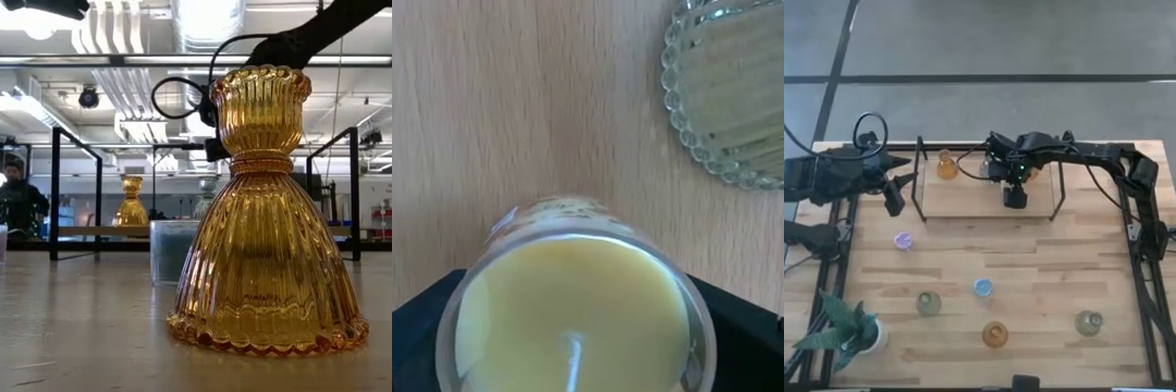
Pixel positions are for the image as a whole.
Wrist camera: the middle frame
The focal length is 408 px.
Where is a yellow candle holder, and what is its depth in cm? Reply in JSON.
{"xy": [572, 327], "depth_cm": 8.0}
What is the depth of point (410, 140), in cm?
10.9
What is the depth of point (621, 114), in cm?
11.3
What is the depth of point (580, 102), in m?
0.112
